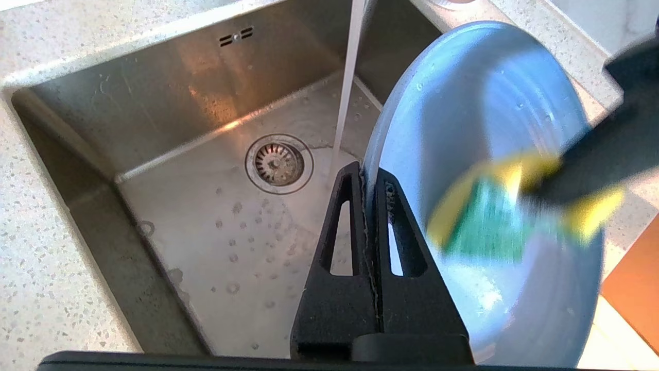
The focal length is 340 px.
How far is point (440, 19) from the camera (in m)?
0.482
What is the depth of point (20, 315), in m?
0.252
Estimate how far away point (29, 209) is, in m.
0.285
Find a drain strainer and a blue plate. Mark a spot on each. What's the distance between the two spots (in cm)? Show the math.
Drain strainer: pixel (278, 158), depth ≈ 59.1 cm
Blue plate: pixel (484, 104), depth ≈ 19.0 cm
Difference in the image plane ≈ 17.7 cm
Depth difference = 59.1 - 19.0 = 40.1 cm
Straight-line distance = sqrt(difference in the image plane^2 + depth difference^2) = sqrt(17.7^2 + 40.1^2) = 43.8 cm
